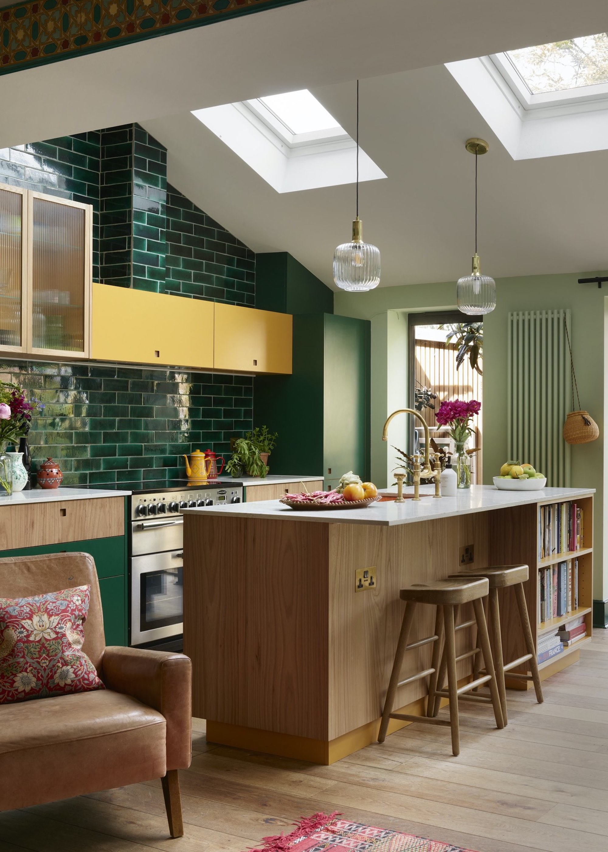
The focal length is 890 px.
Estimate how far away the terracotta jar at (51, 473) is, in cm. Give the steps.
Opposite edges: (50, 457), (50, 489)
Real span ≈ 18.1 cm
Span in pixels = 489 - 457 = 32 px
Depth = focal length × real span / span in pixels = 890 × 18.1 / 32 = 503.4 cm
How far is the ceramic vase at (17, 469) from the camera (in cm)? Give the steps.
Opposite edges: (14, 451), (20, 491)
Real span ≈ 21.1 cm
Span in pixels = √((20 - 14)² + (491 - 451)²) = 40 px
Depth = focal length × real span / span in pixels = 890 × 21.1 / 40 = 469.5 cm
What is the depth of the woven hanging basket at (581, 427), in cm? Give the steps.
Opposite edges: (562, 430), (599, 430)
Real span ≈ 24.8 cm
Span in pixels = 599 - 562 = 37 px
Depth = focal length × real span / span in pixels = 890 × 24.8 / 37 = 596.5 cm
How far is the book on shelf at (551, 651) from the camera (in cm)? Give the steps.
Opposite edges: (536, 659), (563, 645)
Real span ≈ 16.0 cm
Span in pixels = √((563 - 536)² + (659 - 645)²) = 30 px
Depth = focal length × real span / span in pixels = 890 × 16.0 / 30 = 474.7 cm
